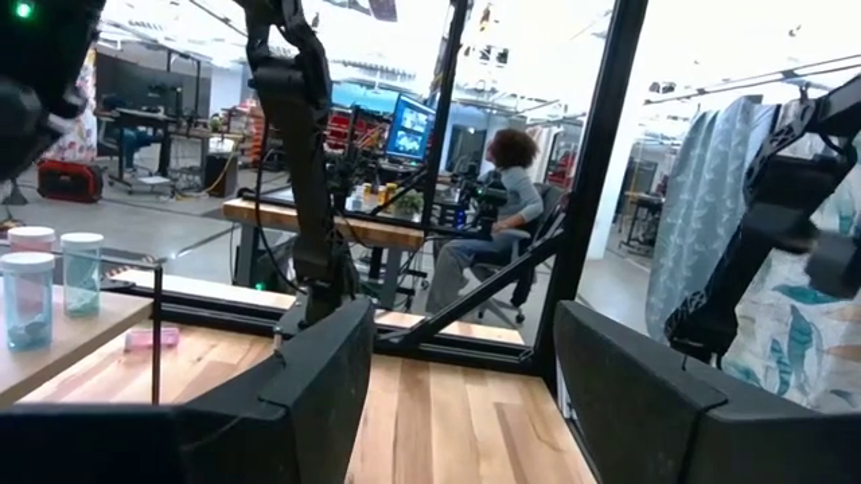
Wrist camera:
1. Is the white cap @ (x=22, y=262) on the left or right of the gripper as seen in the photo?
left
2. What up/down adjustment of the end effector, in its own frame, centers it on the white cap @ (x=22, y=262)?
down 5.0cm
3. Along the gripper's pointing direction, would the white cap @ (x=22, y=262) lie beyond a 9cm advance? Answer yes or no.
yes
